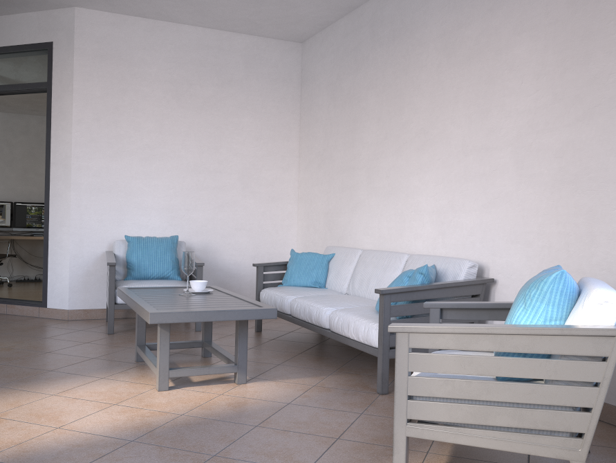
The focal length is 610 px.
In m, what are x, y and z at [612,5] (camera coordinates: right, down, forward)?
(1.53, -1.13, 3.07)

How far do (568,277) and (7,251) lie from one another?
31.4 ft

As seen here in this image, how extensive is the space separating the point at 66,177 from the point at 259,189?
1.89 metres

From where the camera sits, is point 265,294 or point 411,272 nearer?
point 411,272

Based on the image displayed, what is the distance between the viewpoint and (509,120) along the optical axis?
3720 millimetres

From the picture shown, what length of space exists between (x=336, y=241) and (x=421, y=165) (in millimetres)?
1481

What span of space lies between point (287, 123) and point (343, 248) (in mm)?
1919

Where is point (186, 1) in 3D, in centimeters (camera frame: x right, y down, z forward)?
(-108, -204, 545)

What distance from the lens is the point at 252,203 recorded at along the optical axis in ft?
21.0

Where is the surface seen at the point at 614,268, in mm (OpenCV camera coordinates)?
(1517, 185, 3033)

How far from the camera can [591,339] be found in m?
1.98

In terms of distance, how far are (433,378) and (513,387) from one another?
268 mm

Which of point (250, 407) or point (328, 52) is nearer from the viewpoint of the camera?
point (250, 407)

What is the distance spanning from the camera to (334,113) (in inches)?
231

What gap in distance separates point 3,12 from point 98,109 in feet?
4.40

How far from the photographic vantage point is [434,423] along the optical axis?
7.26 feet

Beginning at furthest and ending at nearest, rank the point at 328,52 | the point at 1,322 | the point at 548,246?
the point at 328,52 → the point at 1,322 → the point at 548,246

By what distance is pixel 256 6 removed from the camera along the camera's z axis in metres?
5.53

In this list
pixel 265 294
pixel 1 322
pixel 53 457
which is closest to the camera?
pixel 53 457

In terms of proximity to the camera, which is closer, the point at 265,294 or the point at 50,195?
the point at 265,294

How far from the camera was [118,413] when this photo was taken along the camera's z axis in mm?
3011

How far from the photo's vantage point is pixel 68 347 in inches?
177

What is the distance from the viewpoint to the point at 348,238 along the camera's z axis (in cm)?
556
